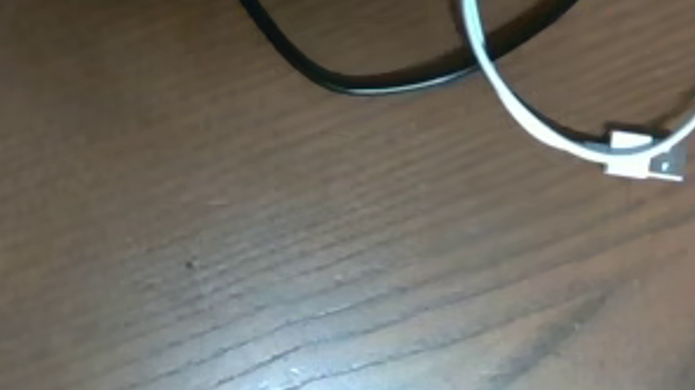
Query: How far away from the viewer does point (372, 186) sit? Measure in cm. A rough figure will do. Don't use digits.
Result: twenty-three centimetres
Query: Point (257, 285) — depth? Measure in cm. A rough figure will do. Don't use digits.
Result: twenty-three centimetres
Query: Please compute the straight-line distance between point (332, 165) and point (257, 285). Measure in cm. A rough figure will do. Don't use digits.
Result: four centimetres
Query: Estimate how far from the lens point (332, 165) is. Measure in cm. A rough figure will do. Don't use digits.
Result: twenty-three centimetres
